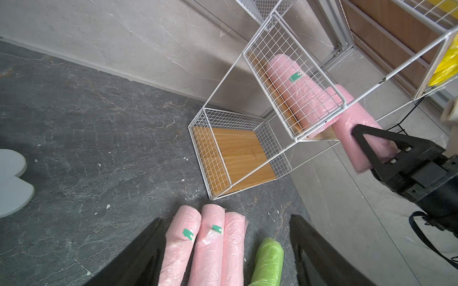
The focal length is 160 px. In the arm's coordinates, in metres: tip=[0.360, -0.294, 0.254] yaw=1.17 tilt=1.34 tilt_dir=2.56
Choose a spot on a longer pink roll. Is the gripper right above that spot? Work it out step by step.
Longer pink roll: at (234, 221)
Where the gripper would land: (128, 278)
Offset right in the picture ≈ 0.155 m
Offset up in the picture ≈ 0.092 m
Picture right, in the arm's axes = (cos(yaw), sin(yaw)) = (cos(1.17), sin(1.17)) = (0.390, 0.921)
Picture up, in the arm's axes = (-sin(yaw), cos(yaw)) = (-0.921, 0.390)
Move = offset right × picture right + offset up × picture up = 0.155 × (0.390, 0.921) + 0.092 × (-0.921, 0.390) = (-0.024, 0.179) m
Goal = tip + move = (0.360, -0.294) + (-0.024, 0.179) = (0.336, -0.115) m
Length of the move = √((-0.024)² + 0.179²) = 0.181 m
Lined up (within 0.02 m)? 0.181 ≥ 0.02, so no
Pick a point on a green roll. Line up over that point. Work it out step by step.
Green roll: at (266, 276)
Where the gripper would land: (128, 278)
Offset right in the picture ≈ 0.234 m
Offset up in the picture ≈ 0.014 m
Picture right, in the arm's axes = (cos(yaw), sin(yaw)) = (cos(1.17), sin(1.17)) = (0.390, 0.921)
Picture up, in the arm's axes = (-sin(yaw), cos(yaw)) = (-0.921, 0.390)
Move = offset right × picture right + offset up × picture up = 0.234 × (0.390, 0.921) + 0.014 × (-0.921, 0.390) = (0.078, 0.221) m
Goal = tip + move = (0.360, -0.294) + (0.078, 0.221) = (0.438, -0.073) m
Length of the move = √(0.078² + 0.221²) = 0.234 m
Already lined up (within 0.02 m)? 0.234 ≥ 0.02, so no
